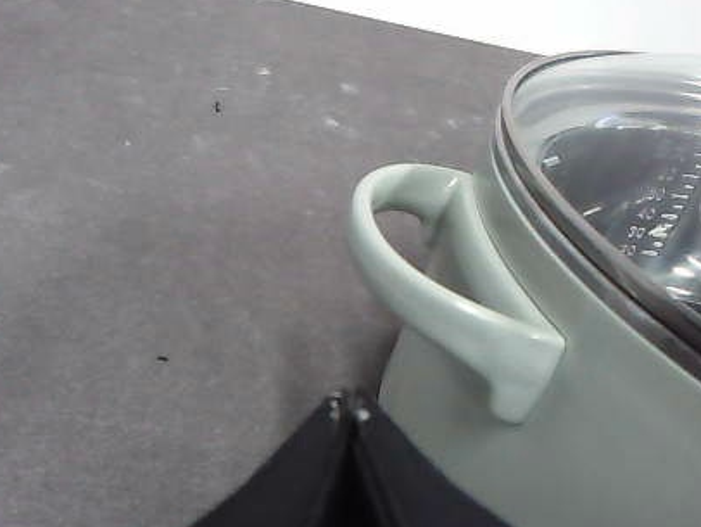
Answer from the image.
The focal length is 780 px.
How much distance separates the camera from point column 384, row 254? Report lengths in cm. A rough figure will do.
17 cm
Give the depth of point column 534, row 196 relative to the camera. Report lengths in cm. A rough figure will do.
18 cm
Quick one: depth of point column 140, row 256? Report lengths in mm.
355 mm
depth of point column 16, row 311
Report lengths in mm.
307 mm
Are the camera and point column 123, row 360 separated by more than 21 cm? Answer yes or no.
yes
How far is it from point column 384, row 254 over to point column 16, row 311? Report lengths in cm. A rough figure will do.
20 cm
